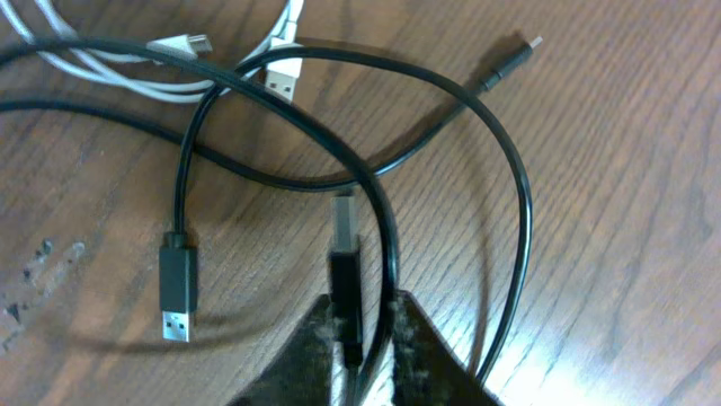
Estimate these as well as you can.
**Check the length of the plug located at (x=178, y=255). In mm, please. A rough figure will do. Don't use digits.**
forty-five millimetres

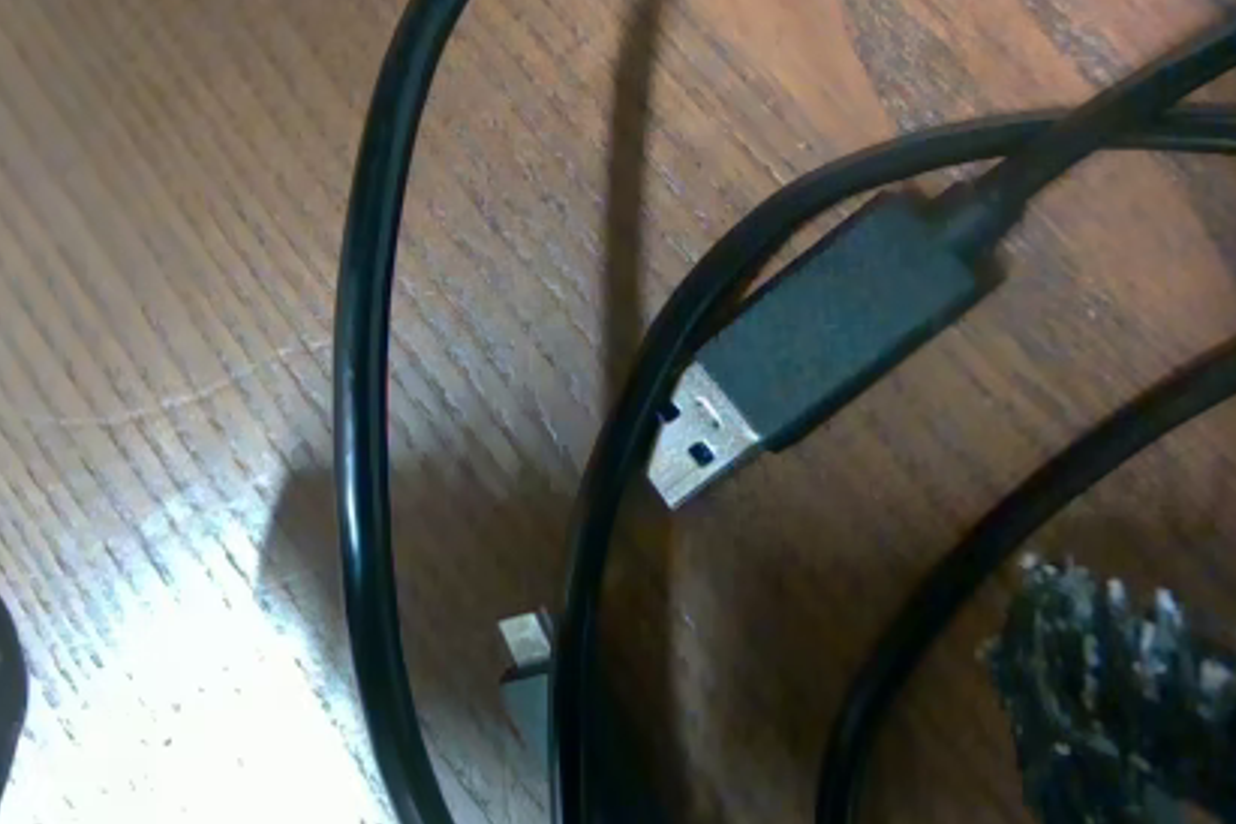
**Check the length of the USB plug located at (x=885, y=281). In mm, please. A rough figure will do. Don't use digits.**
forty-two millimetres

